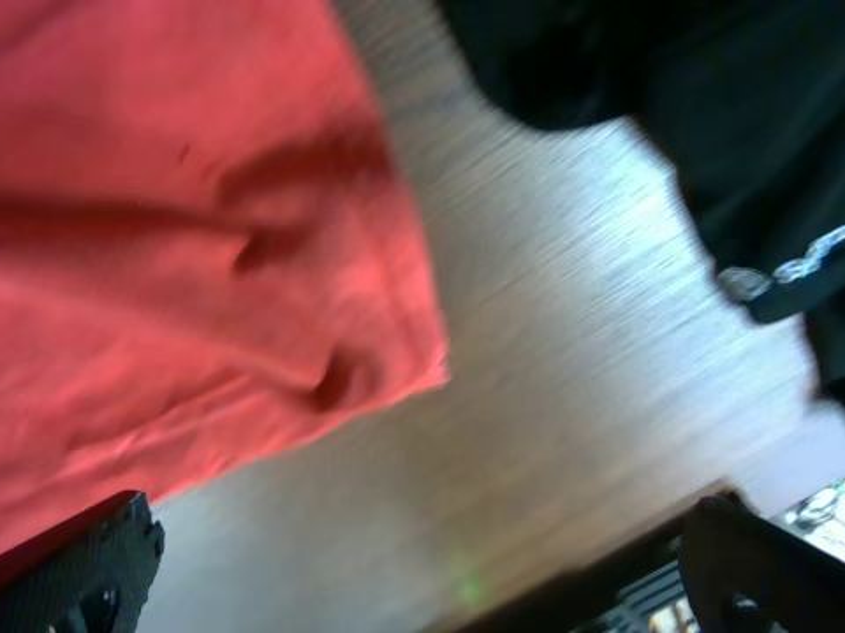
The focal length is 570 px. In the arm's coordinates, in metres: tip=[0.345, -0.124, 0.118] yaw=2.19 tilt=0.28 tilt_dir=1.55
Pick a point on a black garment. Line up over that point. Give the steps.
Black garment: at (775, 159)
Spot straight below the gripper: (337, 219)
Offset right in the picture ≈ 0.148 m
Offset up in the picture ≈ 0.018 m
Picture right, in the arm's axes = (cos(yaw), sin(yaw)) = (cos(2.19), sin(2.19)) = (-0.580, 0.814)
Picture up, in the arm's axes = (-sin(yaw), cos(yaw)) = (-0.814, -0.580)
Move = offset right × picture right + offset up × picture up = 0.148 × (-0.580, 0.814) + 0.018 × (-0.814, -0.580) = (-0.100, 0.110) m
New position = tip + move = (0.345, -0.124) + (-0.100, 0.110) = (0.245, -0.014) m
Distance to move = √((-0.100)² + 0.110²) = 0.149 m
Lined up before moving (within 0.02 m)? 0.149 ≥ 0.02, so no
